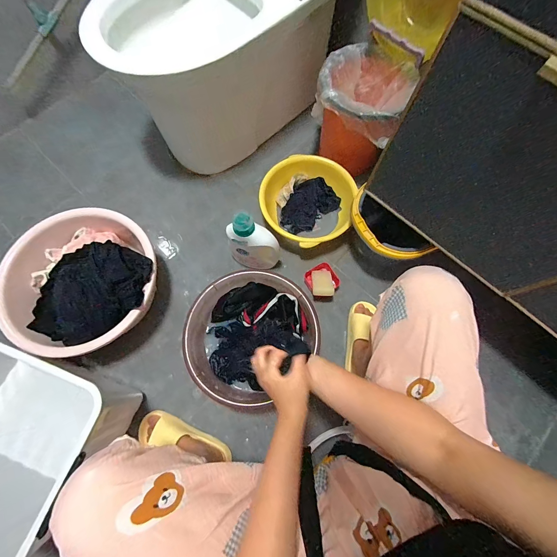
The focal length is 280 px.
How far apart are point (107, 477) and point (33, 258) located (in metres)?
0.689

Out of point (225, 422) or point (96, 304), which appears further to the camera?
point (225, 422)

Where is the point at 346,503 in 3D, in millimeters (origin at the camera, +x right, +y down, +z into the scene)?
(93, 309, 380)

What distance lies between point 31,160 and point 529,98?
1373 millimetres

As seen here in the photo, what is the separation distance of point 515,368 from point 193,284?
90.8 centimetres

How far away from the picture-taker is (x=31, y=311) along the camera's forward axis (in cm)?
71.1

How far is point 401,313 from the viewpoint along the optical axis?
40.3 cm

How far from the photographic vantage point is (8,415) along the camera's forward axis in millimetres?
699

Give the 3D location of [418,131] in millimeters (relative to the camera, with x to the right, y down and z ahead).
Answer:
(265, -278, 524)

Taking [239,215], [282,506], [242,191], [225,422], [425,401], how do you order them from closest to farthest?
[282,506] < [425,401] < [239,215] < [225,422] < [242,191]

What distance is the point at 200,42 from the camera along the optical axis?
64.9 centimetres

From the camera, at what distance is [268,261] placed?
0.814m

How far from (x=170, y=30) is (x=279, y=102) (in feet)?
1.222

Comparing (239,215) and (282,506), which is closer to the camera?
(282,506)

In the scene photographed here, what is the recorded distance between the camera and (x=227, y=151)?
0.930m

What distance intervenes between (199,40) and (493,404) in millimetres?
1186

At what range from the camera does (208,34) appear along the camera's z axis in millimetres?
657

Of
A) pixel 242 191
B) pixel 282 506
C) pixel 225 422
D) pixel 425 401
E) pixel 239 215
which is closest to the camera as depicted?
pixel 282 506

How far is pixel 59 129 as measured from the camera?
3.287ft

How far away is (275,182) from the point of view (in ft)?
2.814

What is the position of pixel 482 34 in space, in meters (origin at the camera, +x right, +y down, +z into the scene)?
(0.267, -0.319, 0.363)

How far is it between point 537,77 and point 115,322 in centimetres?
84.1

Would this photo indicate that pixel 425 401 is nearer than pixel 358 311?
Yes
